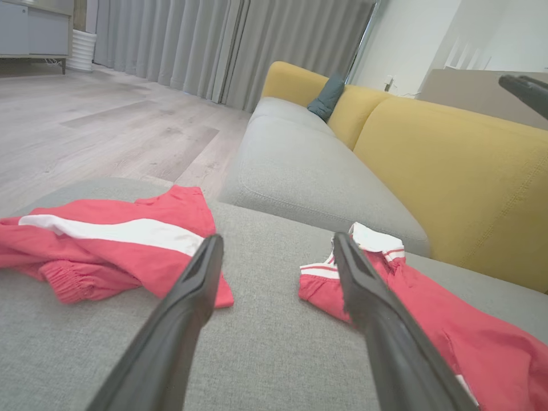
how much further is the point at <331, 164> than the point at <21, 291> from the cam
Tell me briefly.
Close to 28.2 inches.
I'd like the distance from the camera to the point at <321, 45>. Tell me briefly.
Maybe 131.5 inches.
What's the as-the-crow-flies distance from the point at <321, 45> to the point at <331, 164>? Tell me briefly.
Roughly 118.1 inches in a straight line.
Depth to the point at <42, 205>, please. Tell me briefly.
13.4 inches, roughly.
Distance of the point at <156, 271> from the lens? Answer in a sentence.
It's roughly 9.5 inches from the lens.
What depth does the camera see the point at <16, 75> at? Answer in a sentence.
It's about 79.4 inches away.
